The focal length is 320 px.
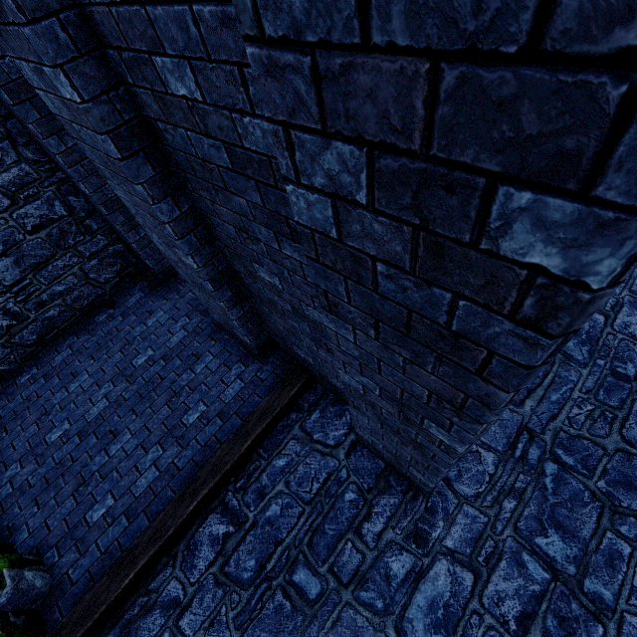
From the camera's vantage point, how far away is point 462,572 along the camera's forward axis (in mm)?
3254

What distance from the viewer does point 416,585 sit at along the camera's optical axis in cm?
326

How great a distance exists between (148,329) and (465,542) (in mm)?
5408

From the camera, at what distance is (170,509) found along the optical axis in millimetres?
3746

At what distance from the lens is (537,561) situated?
3.20m

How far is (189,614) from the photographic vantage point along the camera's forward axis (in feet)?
11.3

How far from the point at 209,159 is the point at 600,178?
80.4 inches

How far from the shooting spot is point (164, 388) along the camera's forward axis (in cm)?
476

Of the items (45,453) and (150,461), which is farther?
(45,453)

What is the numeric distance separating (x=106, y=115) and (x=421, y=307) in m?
2.38

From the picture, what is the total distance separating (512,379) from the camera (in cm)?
104

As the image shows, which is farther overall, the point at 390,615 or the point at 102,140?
the point at 390,615

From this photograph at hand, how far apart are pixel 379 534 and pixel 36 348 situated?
6238 millimetres

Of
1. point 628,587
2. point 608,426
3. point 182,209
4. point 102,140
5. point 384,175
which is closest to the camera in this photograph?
point 384,175

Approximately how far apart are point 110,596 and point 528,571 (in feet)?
14.1

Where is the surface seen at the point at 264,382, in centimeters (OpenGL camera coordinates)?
(-77, -91, -452)

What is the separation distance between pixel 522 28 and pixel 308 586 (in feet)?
14.5

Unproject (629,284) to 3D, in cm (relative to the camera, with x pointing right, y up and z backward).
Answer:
(461, 51, -472)

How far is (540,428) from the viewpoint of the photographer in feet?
12.7

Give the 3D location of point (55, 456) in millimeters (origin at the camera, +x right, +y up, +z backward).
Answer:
(-3678, -1926, -4449)

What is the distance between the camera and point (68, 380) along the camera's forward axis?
16.9 feet

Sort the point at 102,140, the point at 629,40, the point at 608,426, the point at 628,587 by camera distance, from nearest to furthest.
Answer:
the point at 629,40
the point at 102,140
the point at 628,587
the point at 608,426

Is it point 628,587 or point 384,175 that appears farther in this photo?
point 628,587
